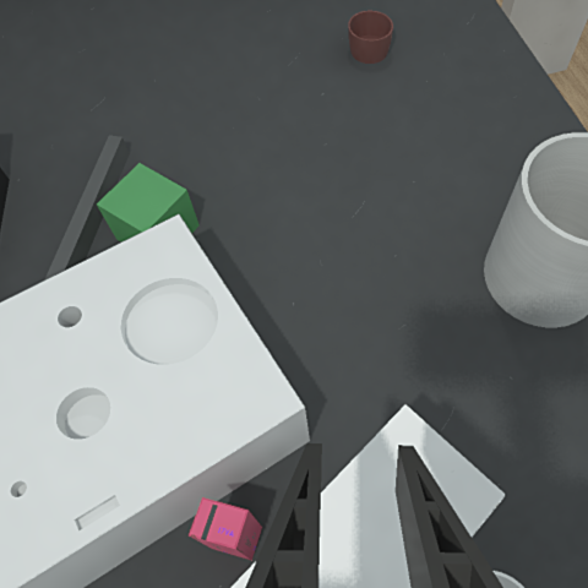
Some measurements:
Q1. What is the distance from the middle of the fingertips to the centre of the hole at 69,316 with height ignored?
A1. 0.175 metres

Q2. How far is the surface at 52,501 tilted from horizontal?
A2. 0 deg

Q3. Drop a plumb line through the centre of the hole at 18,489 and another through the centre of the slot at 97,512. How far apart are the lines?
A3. 0.038 metres

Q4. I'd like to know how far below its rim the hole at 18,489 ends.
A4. 0.006 metres

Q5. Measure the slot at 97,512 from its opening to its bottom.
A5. 0.003 metres

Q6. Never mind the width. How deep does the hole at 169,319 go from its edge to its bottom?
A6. 0.007 metres

